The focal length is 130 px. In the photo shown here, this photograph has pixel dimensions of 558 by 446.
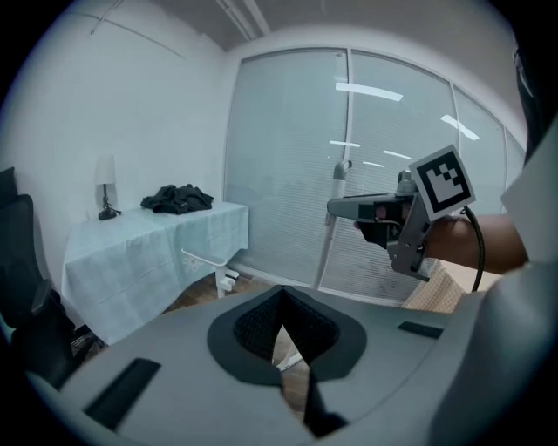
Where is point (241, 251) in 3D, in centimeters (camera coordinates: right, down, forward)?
(-42.9, 31.8, 137.0)

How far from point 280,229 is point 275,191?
0.340 metres

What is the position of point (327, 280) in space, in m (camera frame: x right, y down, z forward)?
(0.443, 0.557, 1.162)

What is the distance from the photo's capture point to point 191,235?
2.146ft

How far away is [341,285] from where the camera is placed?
3.726 ft

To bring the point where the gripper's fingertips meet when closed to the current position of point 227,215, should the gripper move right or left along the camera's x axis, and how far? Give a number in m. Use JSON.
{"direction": "left", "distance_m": 0.406}

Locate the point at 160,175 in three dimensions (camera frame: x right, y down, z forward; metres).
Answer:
(-0.967, -0.375, 0.815)

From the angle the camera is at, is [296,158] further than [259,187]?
No

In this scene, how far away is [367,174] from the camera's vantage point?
2.811 feet

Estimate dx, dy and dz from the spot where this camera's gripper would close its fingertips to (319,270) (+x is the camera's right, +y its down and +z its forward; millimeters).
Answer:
(335, 380, 999)

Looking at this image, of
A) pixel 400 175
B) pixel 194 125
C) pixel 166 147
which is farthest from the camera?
pixel 194 125

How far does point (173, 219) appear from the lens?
605mm

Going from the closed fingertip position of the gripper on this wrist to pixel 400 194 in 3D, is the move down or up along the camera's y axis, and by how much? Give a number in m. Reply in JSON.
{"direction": "up", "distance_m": 0.088}

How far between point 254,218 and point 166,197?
755mm

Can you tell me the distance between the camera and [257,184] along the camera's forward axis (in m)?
1.130

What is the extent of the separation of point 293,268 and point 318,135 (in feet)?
3.892

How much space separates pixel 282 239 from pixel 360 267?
2.481ft

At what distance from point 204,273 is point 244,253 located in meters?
0.587

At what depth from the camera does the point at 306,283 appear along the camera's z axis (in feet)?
4.051

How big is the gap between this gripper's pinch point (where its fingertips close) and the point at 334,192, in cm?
15.9

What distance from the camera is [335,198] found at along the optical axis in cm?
20.4

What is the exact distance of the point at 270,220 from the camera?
117.9 centimetres

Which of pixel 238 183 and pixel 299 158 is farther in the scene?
pixel 238 183

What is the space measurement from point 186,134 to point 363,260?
193.5cm

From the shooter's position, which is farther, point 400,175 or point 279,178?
point 279,178

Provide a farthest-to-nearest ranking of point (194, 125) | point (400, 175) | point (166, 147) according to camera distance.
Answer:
point (194, 125) → point (166, 147) → point (400, 175)

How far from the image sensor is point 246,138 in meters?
1.055
